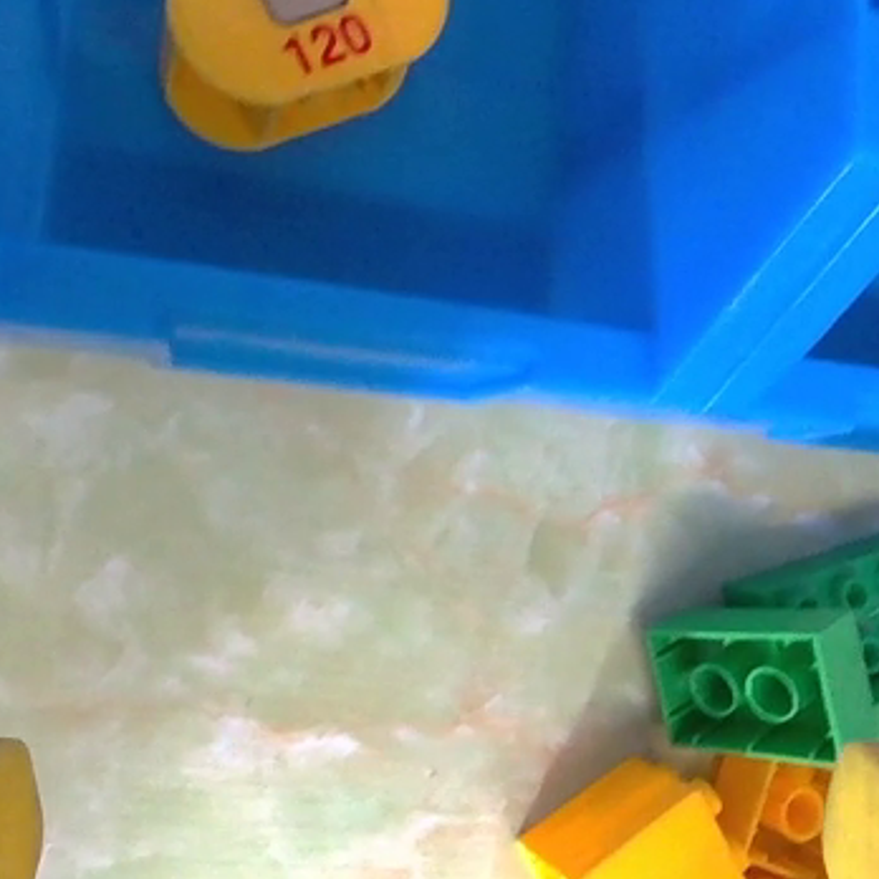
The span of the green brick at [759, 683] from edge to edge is 3 centimetres.
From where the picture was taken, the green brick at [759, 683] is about 24 centimetres away.
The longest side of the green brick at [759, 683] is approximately 5 centimetres.
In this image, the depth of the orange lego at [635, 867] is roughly 22 centimetres.
